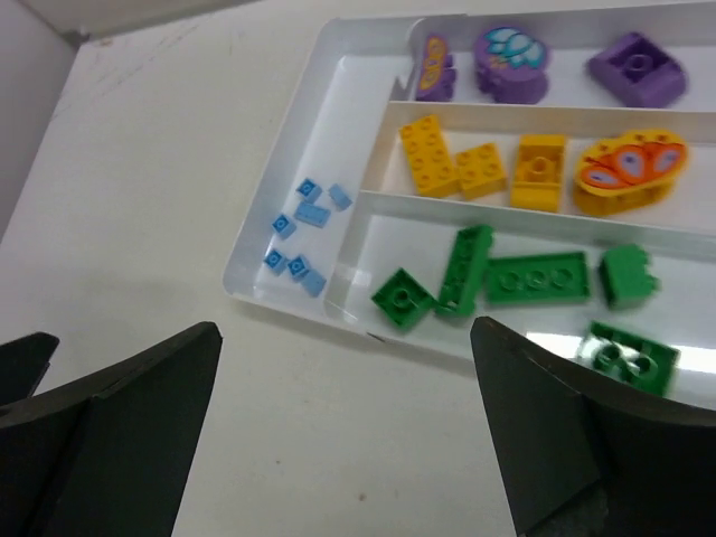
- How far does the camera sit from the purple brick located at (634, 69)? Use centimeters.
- Around 29.7 cm
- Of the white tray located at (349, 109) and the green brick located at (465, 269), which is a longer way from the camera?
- The white tray
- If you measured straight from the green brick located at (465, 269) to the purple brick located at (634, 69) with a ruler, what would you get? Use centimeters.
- Around 17.9 cm
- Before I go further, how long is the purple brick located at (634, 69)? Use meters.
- Around 0.057 m
